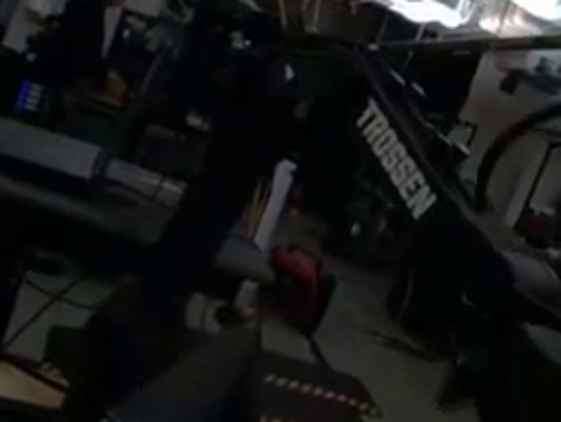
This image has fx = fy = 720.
Query: What distance is point column 293, row 316 from the camera at? Measure in cm. Digits only.
Result: 406.3
Query: checking depth order, point column 196, row 414 or point column 56, row 18 nearer the camera?
Result: point column 196, row 414
Query: Compute the depth of point column 85, row 203 in camera coordinates. Measure in cm. Digits only.
Result: 99.0
Query: Depth to point column 202, row 405, please. Measure in cm. Digits only.
Result: 7.8
Query: In this picture, how far from the camera is point column 149, row 405? Measure in cm. Digits only.
Result: 7.7
